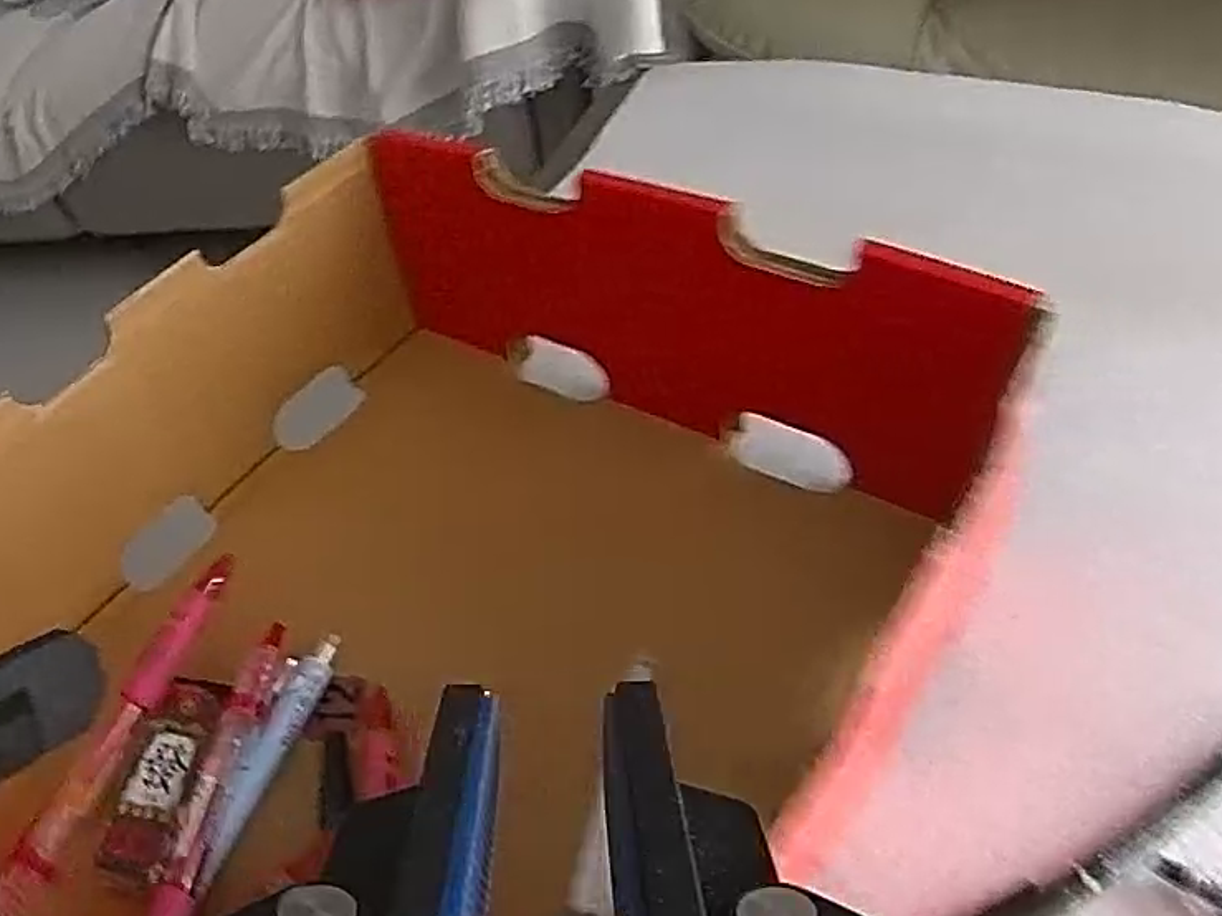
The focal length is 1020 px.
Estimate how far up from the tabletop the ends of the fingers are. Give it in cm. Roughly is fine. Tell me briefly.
To bring its tips level with the tabletop, the hand must descend 12 centimeters.
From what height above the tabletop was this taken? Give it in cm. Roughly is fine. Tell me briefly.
The lens's height over the tabletop is 24 centimeters.
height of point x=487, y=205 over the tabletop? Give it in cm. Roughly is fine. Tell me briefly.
Point x=487, y=205 is 7 centimeters above the tabletop.
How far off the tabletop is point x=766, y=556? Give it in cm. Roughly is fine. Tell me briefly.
Measured up from the tabletop, point x=766, y=556 is at 0 centimeters.
